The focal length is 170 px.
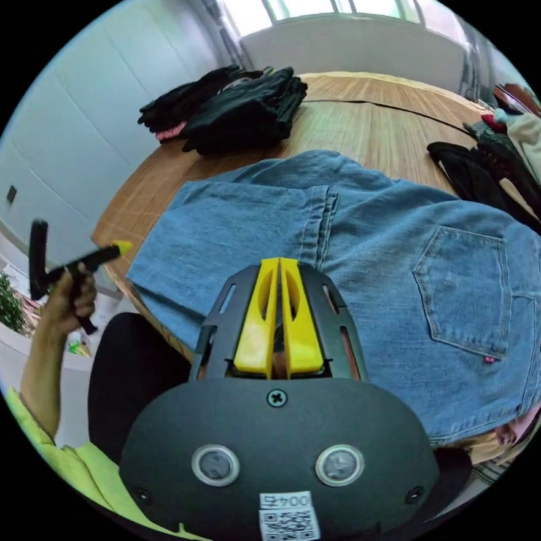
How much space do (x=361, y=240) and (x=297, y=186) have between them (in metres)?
0.136

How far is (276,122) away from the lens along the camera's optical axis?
309 millimetres

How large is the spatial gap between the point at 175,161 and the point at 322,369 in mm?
825

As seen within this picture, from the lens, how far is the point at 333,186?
0.229m

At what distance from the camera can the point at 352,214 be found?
0.201 meters

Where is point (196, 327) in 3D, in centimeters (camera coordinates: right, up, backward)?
(-10.7, -8.0, -22.6)

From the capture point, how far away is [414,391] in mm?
108

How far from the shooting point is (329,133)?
1.110 feet

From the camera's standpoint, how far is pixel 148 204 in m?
0.489

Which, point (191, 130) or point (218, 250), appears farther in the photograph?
point (191, 130)

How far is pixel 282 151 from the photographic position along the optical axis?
0.355 meters

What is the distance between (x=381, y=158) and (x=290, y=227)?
26.5 centimetres

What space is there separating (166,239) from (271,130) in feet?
1.108

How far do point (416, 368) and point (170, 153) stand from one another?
1091 mm

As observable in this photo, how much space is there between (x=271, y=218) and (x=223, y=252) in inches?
3.44

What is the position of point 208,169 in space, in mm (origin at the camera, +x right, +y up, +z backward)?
(-183, 291, -433)

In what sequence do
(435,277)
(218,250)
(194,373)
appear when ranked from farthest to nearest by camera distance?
(218,250)
(435,277)
(194,373)

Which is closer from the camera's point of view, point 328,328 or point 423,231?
point 328,328

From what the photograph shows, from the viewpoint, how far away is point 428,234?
0.158 meters

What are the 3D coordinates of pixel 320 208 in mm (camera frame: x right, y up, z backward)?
(67, 84, -217)

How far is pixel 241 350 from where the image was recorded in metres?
0.067

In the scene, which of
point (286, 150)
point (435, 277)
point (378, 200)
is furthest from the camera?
point (286, 150)

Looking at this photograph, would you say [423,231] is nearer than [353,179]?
Yes
